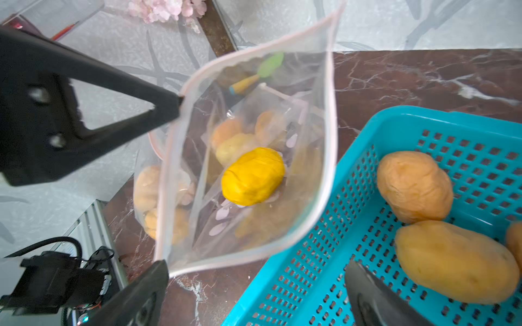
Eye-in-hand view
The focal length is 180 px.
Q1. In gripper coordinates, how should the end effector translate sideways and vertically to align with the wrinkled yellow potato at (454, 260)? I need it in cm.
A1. Go 18.2 centimeters to the right and 6.1 centimeters down.

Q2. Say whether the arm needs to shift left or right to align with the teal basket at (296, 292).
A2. Right, as far as I can tell.

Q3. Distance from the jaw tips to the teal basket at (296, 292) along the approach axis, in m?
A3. Close to 0.071 meters.

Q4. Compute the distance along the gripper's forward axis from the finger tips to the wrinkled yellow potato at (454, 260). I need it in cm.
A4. 5.2 centimeters.

